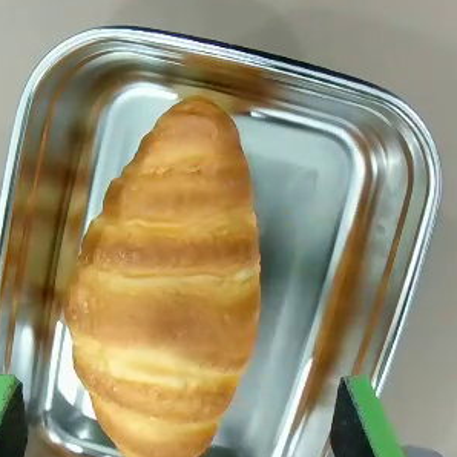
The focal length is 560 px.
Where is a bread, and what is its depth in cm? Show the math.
Position in the image: (161, 310)
Endpoints: (79, 261), (258, 314)
Apparent size = √((258 - 79)² + (314 - 261)²) = 187 px
True size ≈ 6.3 cm
Depth = focal length · true size / apparent size = 560 · 6.3 / 187 = 18.9 cm
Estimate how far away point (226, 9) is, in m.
0.198
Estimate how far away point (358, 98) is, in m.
0.153
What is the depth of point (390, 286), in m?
0.165
